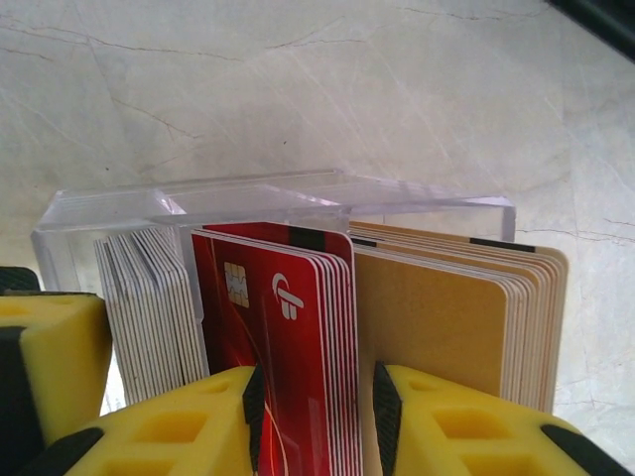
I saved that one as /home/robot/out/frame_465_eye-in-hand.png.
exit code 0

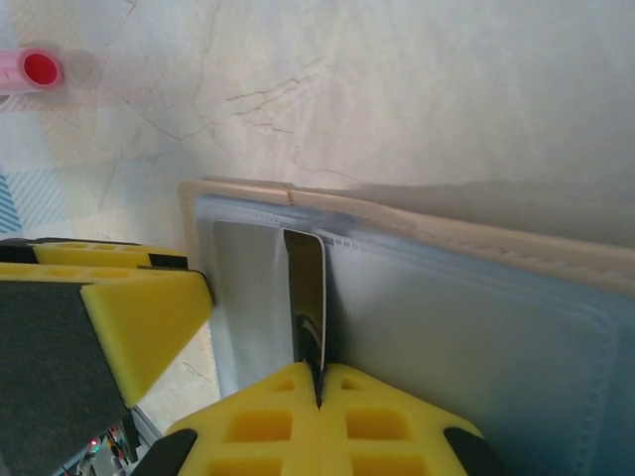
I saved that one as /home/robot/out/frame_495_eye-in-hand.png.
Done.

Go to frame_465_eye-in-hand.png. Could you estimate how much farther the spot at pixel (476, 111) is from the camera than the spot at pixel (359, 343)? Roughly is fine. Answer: About 5 cm further away.
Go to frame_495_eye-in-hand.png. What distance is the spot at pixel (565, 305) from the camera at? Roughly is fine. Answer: Roughly 6 cm from the viewpoint.
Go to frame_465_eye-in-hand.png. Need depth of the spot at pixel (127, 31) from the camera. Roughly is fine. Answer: It's about 12 cm away.
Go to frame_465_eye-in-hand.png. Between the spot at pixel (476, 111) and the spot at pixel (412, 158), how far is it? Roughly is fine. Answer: Roughly 3 cm in a straight line.
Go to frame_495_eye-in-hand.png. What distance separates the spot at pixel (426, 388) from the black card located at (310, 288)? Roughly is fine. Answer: The distance is about 3 cm.
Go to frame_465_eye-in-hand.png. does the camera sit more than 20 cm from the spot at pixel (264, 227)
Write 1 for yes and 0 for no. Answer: 0
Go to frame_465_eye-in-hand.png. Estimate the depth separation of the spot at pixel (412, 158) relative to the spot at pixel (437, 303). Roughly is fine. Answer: Estimated 6 cm.
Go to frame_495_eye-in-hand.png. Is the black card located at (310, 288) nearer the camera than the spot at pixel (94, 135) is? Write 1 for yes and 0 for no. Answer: 1
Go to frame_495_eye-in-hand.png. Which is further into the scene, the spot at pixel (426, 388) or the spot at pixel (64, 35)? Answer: The spot at pixel (64, 35) is more distant.
